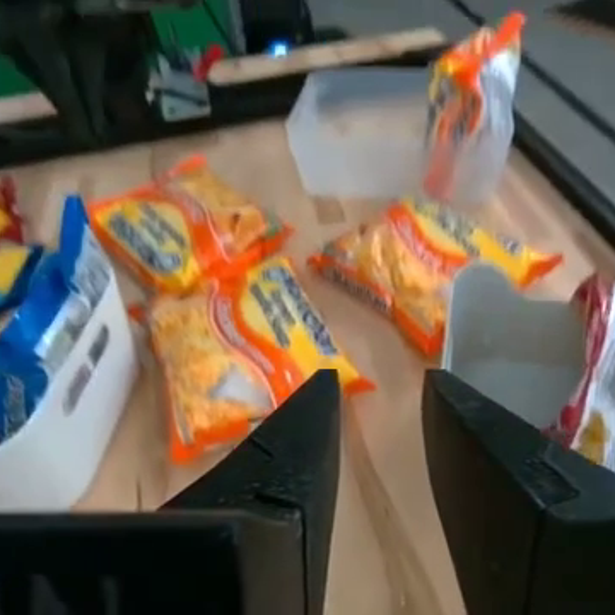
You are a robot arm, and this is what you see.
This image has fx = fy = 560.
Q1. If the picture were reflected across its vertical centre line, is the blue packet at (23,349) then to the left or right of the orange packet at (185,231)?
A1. Right.

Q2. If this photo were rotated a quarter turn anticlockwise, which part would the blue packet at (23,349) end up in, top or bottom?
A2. Bottom.

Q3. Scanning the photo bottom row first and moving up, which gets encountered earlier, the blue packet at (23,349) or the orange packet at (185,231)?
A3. The blue packet.

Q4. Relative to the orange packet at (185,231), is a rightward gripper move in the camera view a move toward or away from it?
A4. Away from.

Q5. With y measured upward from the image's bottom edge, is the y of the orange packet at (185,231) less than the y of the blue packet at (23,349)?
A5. No.

